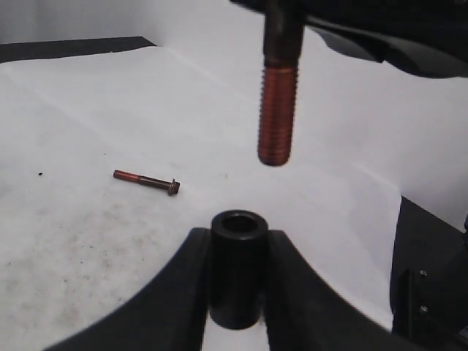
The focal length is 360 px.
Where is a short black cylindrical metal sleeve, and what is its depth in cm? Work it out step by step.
Location: (238, 268)
Edge pixels: (236, 329), (240, 210)
Apparent size = √((240 - 236)² + (329 - 210)²) = 119 px
Actual size ≈ 3.6 cm
Depth = focal length · actual size / apparent size = 360 · 3.6 / 119 = 10.9 cm
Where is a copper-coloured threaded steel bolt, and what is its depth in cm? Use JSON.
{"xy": [278, 110], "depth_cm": 9.0}
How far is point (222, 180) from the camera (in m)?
0.487
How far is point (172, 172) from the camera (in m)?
0.457
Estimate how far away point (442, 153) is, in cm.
63.3
